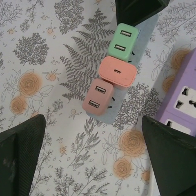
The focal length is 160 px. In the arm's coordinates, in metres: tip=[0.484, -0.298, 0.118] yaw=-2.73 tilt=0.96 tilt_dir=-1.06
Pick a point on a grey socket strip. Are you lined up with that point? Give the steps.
Grey socket strip: pixel (104, 118)
Going straight down, the gripper lands at: (97, 117)
Offset right in the picture ~ 0.005 m
Offset up in the picture ~ -0.004 m
Picture right, in the arm's axes = (cos(yaw), sin(yaw)) = (cos(-2.73), sin(-2.73)) = (-0.916, -0.400)
Picture up, in the arm's axes = (-sin(yaw), cos(yaw)) = (0.400, -0.916)
Move = offset right * picture right + offset up * picture up = 0.005 * (-0.916, -0.400) + (-0.004) * (0.400, -0.916) = (-0.006, 0.002) m
Target = tip + move = (0.484, -0.298) + (-0.006, 0.002) = (0.478, -0.296) m
Length of the move = sqrt((-0.006)**2 + 0.002**2) = 0.006 m
Lined up (within 0.02 m)? 0.006 < 0.02, so yes
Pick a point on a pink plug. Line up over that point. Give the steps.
Pink plug: pixel (98, 96)
Going straight down, the gripper lands at: (97, 117)
Offset right in the picture ~ 0.001 m
Offset up in the picture ~ 0.023 m
Picture right, in the arm's axes = (cos(yaw), sin(yaw)) = (cos(-2.73), sin(-2.73)) = (-0.916, -0.400)
Picture up, in the arm's axes = (-sin(yaw), cos(yaw)) = (0.400, -0.916)
Move = offset right * picture right + offset up * picture up = 0.001 * (-0.916, -0.400) + 0.023 * (0.400, -0.916) = (0.008, -0.021) m
Target = tip + move = (0.484, -0.298) + (0.008, -0.021) = (0.492, -0.319) m
Length of the move = sqrt(0.008**2 + (-0.021)**2) = 0.022 m
Lined up before the move (within 0.02 m)? 0.022 >= 0.02, so no
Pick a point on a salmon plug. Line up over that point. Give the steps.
Salmon plug: pixel (117, 71)
Going straight down, the gripper lands at: (97, 117)
Offset right in the picture ~ 0.023 m
Offset up in the picture ~ 0.053 m
Picture right, in the arm's axes = (cos(yaw), sin(yaw)) = (cos(-2.73), sin(-2.73)) = (-0.916, -0.400)
Picture up, in the arm's axes = (-sin(yaw), cos(yaw)) = (0.400, -0.916)
Move = offset right * picture right + offset up * picture up = 0.023 * (-0.916, -0.400) + 0.053 * (0.400, -0.916) = (0.000, -0.058) m
Target = tip + move = (0.484, -0.298) + (0.000, -0.058) = (0.484, -0.356) m
Length of the move = sqrt(0.000**2 + (-0.058)**2) = 0.058 m
Lined up before the move (within 0.02 m)? 0.058 >= 0.02, so no
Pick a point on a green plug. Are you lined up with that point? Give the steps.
Green plug: pixel (123, 42)
Going straight down, the gripper lands at: (97, 117)
Offset right in the picture ~ 0.030 m
Offset up in the picture ~ 0.085 m
Picture right, in the arm's axes = (cos(yaw), sin(yaw)) = (cos(-2.73), sin(-2.73)) = (-0.916, -0.400)
Picture up, in the arm's axes = (-sin(yaw), cos(yaw)) = (0.400, -0.916)
Move = offset right * picture right + offset up * picture up = 0.030 * (-0.916, -0.400) + 0.085 * (0.400, -0.916) = (0.007, -0.090) m
Target = tip + move = (0.484, -0.298) + (0.007, -0.090) = (0.491, -0.388) m
Length of the move = sqrt(0.007**2 + (-0.090)**2) = 0.090 m
Lined up (within 0.02 m)? 0.090 >= 0.02, so no
